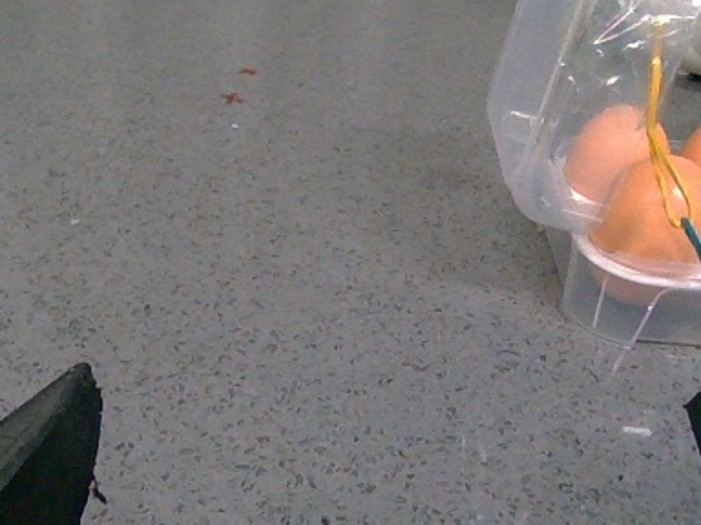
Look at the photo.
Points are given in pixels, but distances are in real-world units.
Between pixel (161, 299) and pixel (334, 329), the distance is 66 mm.
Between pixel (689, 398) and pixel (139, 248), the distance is 212 mm.
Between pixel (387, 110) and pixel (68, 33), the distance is 252 mm.
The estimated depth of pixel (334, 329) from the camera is 264 mm.
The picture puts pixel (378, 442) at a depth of 222 mm.
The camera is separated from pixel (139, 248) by 297 mm.
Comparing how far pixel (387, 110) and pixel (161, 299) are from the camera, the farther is pixel (387, 110).
